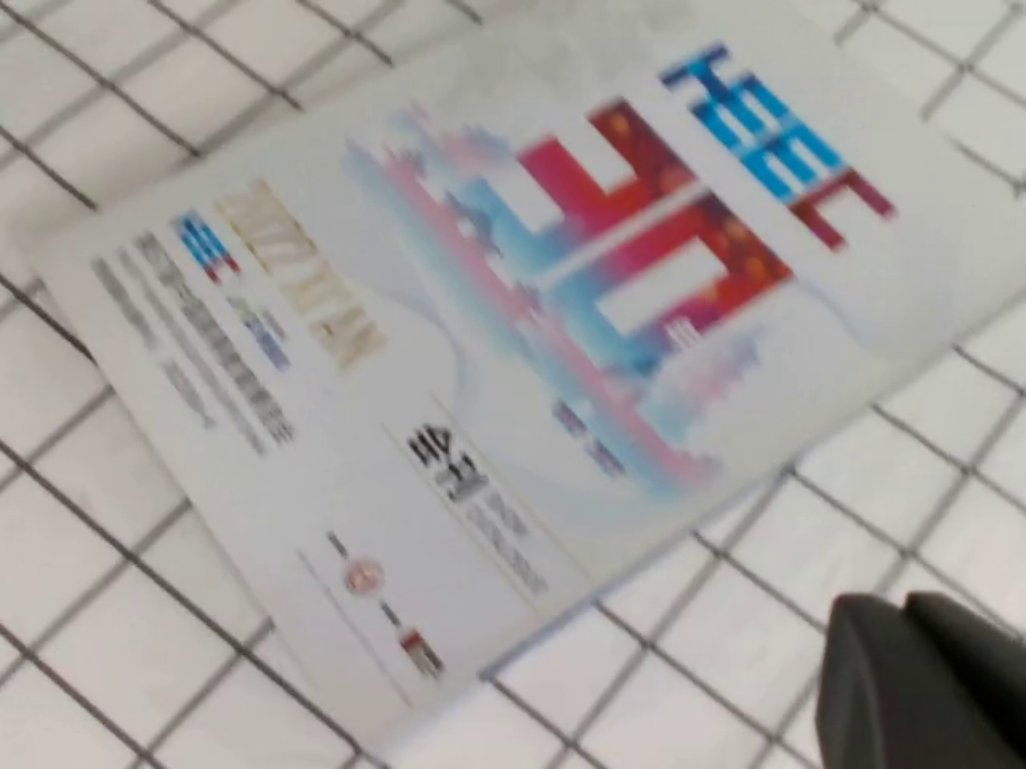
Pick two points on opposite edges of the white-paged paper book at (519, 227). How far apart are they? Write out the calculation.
Real size ≈ 20.2 cm
Endpoints: (412, 66), (707, 510)
Apparent size = √((707 - 412)² + (510 - 66)²) = 533 px
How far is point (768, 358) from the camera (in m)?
0.344
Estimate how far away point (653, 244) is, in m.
0.357
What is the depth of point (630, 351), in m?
0.339
